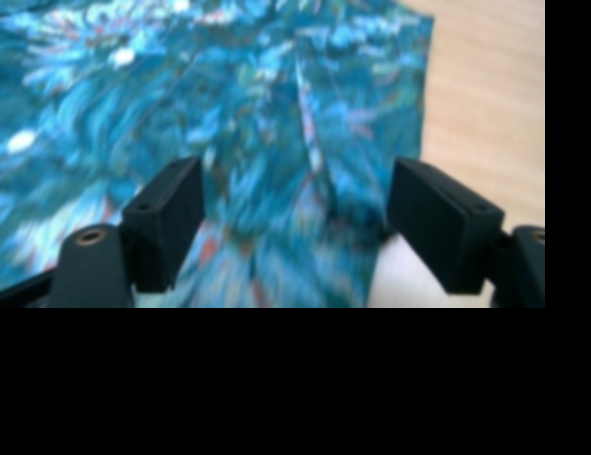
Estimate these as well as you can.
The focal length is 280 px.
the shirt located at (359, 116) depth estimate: 175 mm
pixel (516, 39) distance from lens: 226 mm
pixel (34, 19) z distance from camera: 220 mm
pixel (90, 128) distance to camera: 161 mm
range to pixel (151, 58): 198 mm
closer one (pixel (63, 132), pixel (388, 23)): pixel (63, 132)
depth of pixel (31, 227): 130 mm
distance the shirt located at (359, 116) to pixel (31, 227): 184 mm
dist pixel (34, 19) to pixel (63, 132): 132 mm
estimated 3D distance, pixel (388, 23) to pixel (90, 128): 236 mm
